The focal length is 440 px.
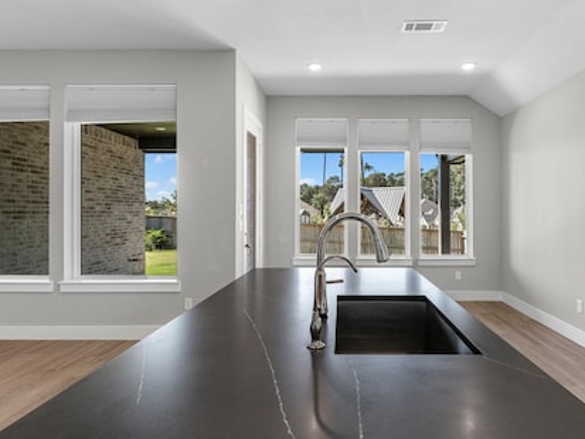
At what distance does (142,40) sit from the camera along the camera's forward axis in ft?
12.9

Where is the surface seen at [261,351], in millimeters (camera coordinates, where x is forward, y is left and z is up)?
(1132, 74, -335)

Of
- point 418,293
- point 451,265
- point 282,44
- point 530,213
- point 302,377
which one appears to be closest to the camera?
point 302,377

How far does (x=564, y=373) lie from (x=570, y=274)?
1209 millimetres

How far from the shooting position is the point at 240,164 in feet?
13.9

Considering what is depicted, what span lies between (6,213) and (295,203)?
3.08 m

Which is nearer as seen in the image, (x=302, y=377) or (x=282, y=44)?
(x=302, y=377)

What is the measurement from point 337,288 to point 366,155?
3978 mm

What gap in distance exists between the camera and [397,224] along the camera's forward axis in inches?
225

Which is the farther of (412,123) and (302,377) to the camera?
(412,123)

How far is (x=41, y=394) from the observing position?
316 centimetres

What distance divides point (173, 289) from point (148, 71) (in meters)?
2.04

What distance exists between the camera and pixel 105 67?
4.24 m

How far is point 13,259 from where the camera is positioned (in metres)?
4.66

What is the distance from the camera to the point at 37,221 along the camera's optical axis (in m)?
4.67

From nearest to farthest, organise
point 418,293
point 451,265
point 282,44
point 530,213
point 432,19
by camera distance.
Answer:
1. point 418,293
2. point 432,19
3. point 282,44
4. point 530,213
5. point 451,265

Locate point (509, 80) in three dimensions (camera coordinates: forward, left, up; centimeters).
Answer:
(444, -233, 150)

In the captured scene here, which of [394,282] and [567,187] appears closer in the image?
[394,282]

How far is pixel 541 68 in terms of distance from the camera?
393cm

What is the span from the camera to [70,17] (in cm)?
353

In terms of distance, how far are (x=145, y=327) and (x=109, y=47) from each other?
2612mm

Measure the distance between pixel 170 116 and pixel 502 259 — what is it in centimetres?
433

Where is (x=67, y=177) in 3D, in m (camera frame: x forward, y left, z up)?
(4.35, 2.10, 0.40)
